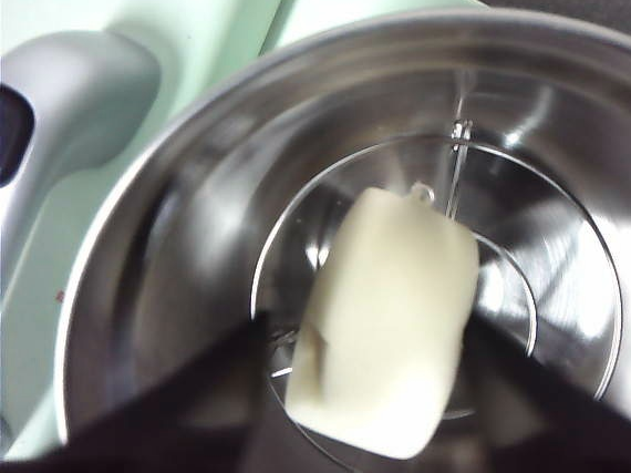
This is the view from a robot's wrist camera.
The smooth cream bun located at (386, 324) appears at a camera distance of 4.3 inches.
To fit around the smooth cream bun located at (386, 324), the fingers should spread 1.4 inches.
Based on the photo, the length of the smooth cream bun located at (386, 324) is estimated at 2.3 inches.
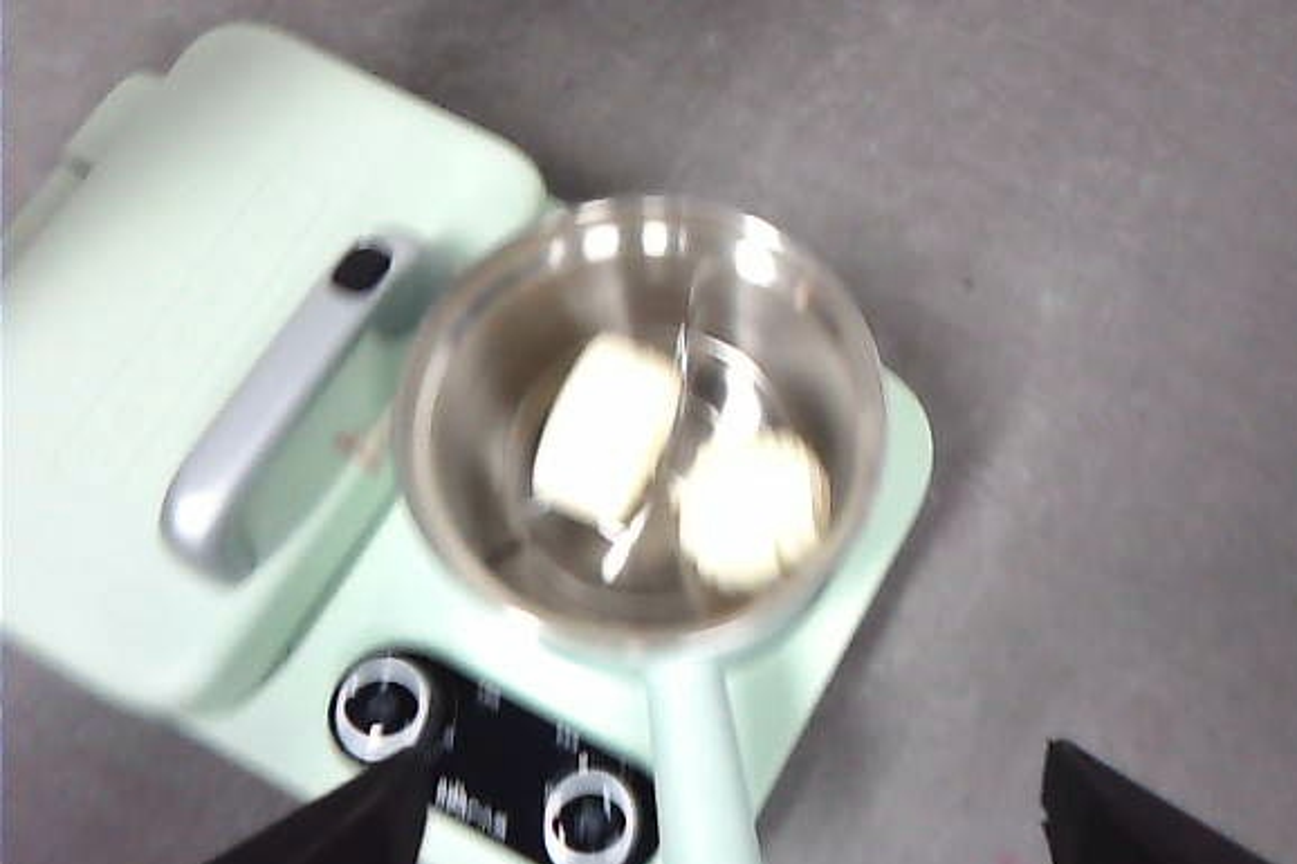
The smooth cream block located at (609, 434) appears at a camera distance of 13.0 inches.
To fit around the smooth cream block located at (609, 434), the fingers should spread 1.5 inches.
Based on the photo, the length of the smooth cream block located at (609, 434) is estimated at 2.5 inches.
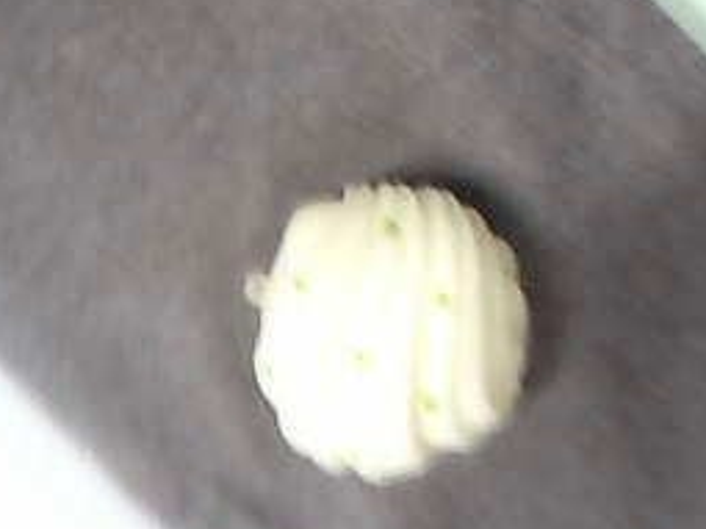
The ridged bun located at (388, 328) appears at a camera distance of 9.3 inches.
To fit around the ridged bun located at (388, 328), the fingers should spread 2.1 inches.
